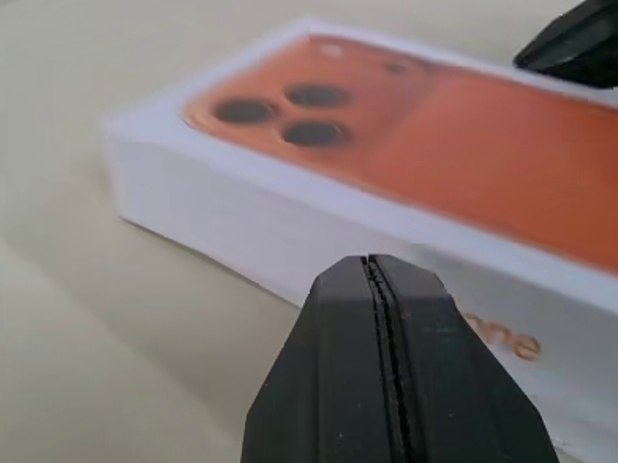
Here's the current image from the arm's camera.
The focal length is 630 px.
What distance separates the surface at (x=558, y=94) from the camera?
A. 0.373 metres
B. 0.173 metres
B. 0.173 metres

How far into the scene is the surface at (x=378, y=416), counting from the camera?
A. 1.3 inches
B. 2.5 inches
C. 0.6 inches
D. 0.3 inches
B. 2.5 inches

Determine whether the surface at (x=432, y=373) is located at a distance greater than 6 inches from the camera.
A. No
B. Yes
A. No

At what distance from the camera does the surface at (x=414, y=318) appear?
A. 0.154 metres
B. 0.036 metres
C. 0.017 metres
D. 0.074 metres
D. 0.074 metres

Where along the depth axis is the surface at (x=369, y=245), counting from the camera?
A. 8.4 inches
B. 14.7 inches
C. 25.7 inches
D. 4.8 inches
D. 4.8 inches

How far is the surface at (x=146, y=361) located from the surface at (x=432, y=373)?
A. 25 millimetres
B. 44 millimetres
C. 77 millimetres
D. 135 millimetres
C. 77 millimetres

